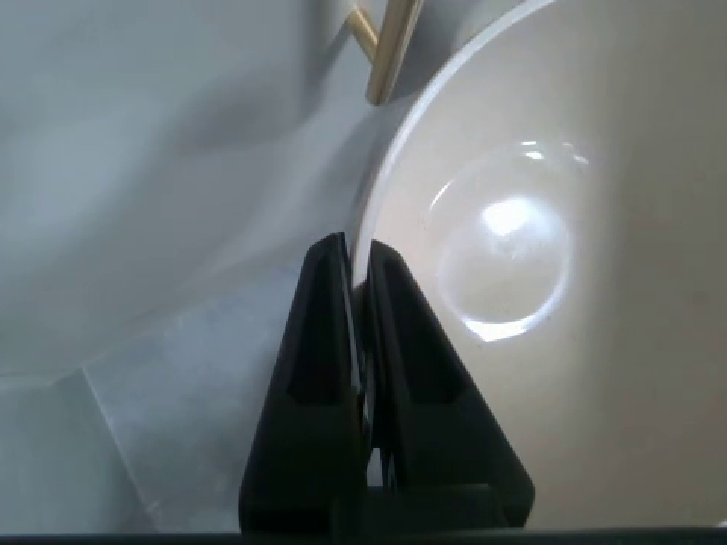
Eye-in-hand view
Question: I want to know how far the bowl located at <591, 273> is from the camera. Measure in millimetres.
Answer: Close to 180 millimetres.

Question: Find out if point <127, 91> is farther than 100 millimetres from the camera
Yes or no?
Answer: Yes.

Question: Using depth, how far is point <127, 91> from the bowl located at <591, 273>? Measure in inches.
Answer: 7.1 inches

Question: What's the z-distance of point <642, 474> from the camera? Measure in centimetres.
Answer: 15.6 centimetres from the camera.

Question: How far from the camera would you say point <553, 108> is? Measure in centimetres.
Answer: Point <553, 108> sits about 15.3 centimetres away.

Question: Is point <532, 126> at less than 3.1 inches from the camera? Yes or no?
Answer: No.

